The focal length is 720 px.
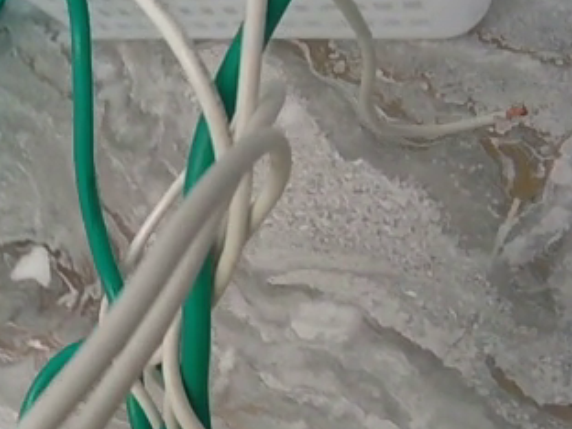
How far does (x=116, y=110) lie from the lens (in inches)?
13.04

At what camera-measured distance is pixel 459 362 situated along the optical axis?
9.03 inches

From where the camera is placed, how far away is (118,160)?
315 mm

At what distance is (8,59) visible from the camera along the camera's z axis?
37.5cm

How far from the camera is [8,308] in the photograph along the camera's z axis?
0.964 ft

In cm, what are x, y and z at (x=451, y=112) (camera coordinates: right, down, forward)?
(6.1, -3.7, 27.6)

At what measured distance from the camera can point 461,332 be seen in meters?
0.23

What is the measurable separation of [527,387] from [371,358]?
4.8cm

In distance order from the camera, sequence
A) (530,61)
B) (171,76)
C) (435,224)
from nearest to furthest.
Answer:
(435,224) < (530,61) < (171,76)

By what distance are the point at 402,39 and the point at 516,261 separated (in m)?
0.10

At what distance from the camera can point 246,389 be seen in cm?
24.6

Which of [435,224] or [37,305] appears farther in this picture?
[37,305]

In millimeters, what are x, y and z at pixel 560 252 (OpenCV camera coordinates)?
(87, 12, 238)

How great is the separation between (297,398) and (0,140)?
0.679ft

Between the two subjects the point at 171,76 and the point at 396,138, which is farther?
the point at 171,76

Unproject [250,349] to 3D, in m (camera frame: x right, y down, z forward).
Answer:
(-0.013, 0.048, 0.253)

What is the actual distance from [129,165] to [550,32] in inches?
6.93

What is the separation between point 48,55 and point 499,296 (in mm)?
256

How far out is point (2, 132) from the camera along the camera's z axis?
34.9 centimetres

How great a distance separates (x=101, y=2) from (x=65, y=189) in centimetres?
8.3

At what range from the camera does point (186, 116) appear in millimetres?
315

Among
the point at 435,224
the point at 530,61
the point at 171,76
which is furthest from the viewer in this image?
the point at 171,76

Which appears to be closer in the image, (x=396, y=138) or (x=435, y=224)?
(x=435, y=224)
